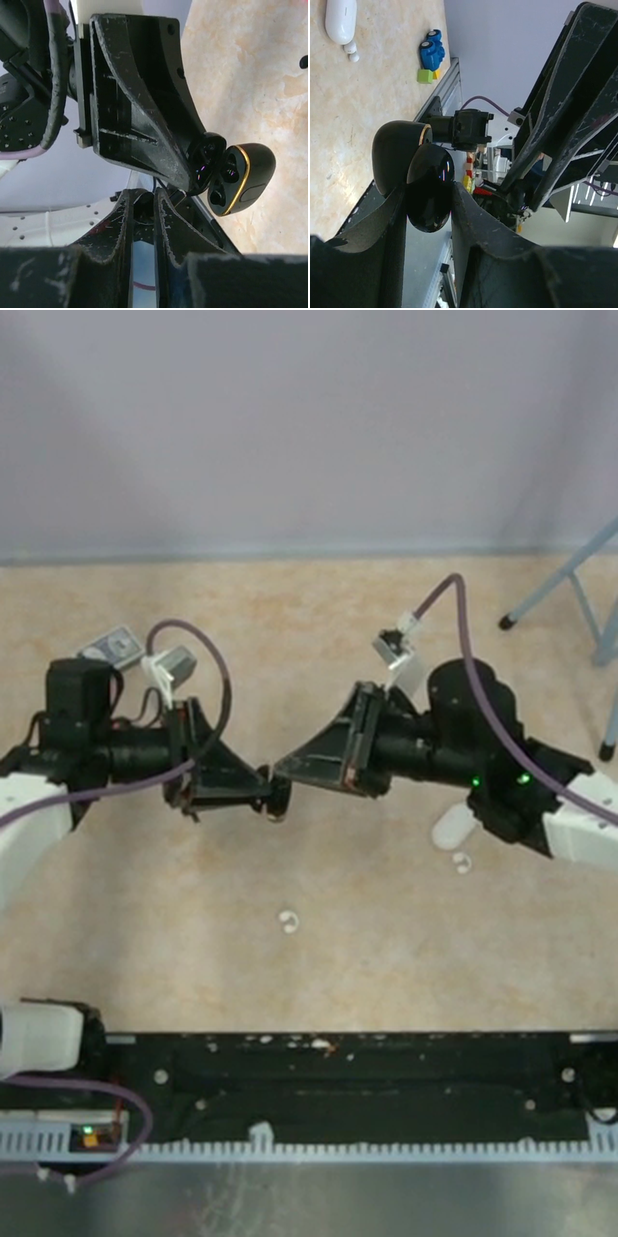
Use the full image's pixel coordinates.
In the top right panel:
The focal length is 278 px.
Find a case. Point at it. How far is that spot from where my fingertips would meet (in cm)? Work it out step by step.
Where the fingertips would meet: at (430, 190), depth ~ 14.9 cm
Case: at (341, 19), depth ~ 32.0 cm
Ahead = object depth - fingertip depth = 32.0 - 14.9 = 17.1 cm
Right of the fingertips ~ -10.4 cm
Down from the fingertips ~ -17.6 cm
Total distance = sqrt(ahead**2 + right**2 + down**2) = sqrt(17.1**2 + (-10.4)**2 + (-17.6)**2) = 26.7 cm
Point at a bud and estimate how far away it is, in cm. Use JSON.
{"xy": [353, 52], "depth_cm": 36.4}
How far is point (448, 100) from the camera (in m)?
0.794
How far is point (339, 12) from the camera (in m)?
0.318
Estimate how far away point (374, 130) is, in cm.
45.2
